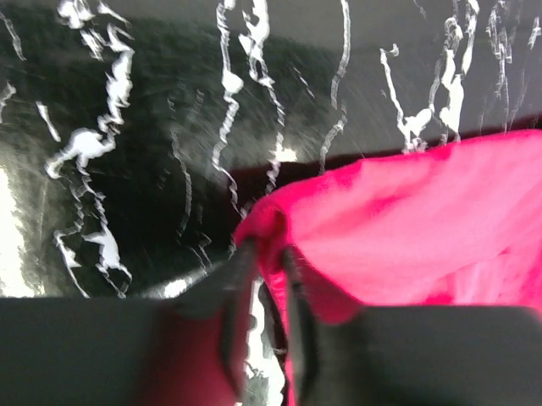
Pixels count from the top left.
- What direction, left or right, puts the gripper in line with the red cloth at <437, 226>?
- right
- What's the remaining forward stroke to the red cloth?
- roughly 1.6 in
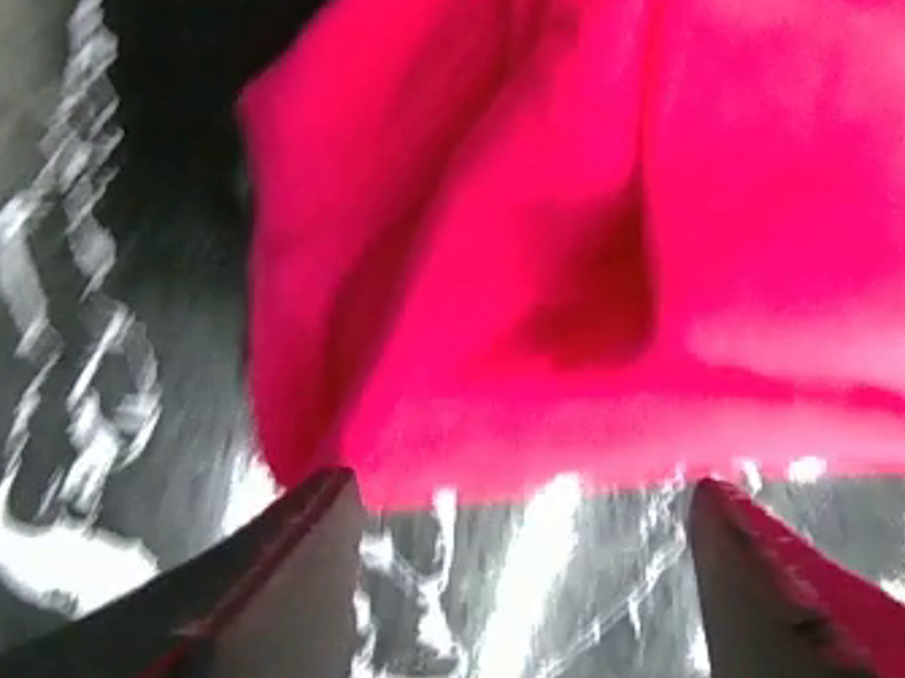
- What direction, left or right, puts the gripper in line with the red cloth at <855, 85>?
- right
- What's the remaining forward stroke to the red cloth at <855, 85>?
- roughly 1.6 in
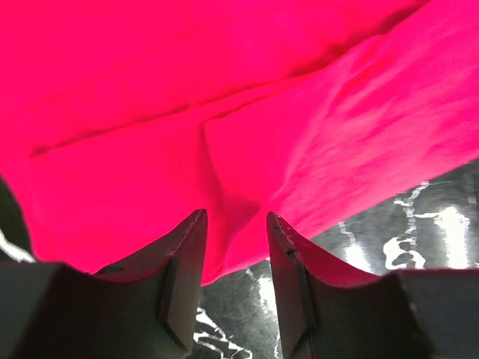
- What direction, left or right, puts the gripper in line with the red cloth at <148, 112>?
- left
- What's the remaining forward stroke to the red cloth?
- roughly 1.7 in
